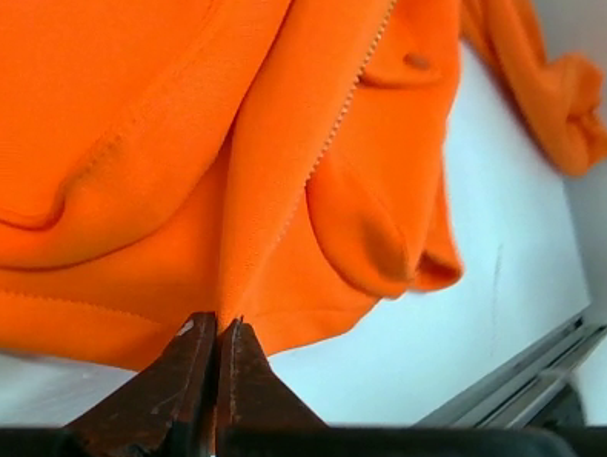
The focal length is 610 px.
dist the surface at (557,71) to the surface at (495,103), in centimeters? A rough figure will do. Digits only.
10
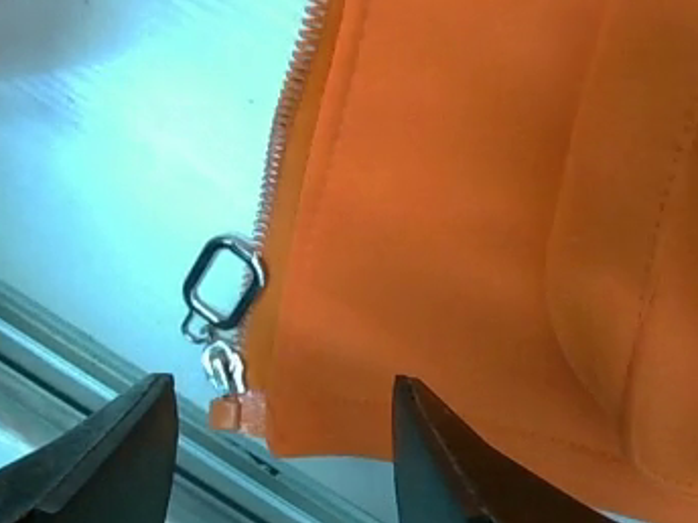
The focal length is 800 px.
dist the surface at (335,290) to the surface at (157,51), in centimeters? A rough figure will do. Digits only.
7
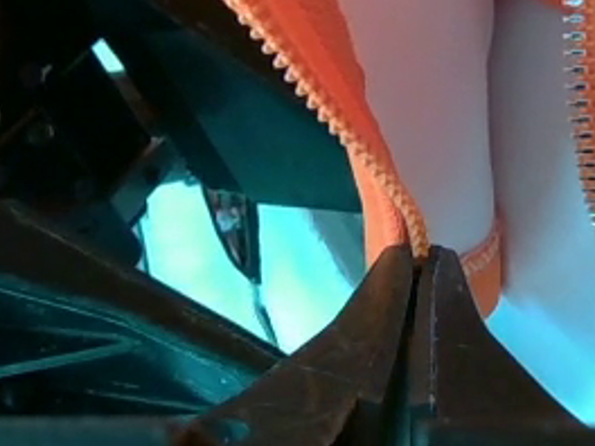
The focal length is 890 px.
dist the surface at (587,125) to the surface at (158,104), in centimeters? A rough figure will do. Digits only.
13
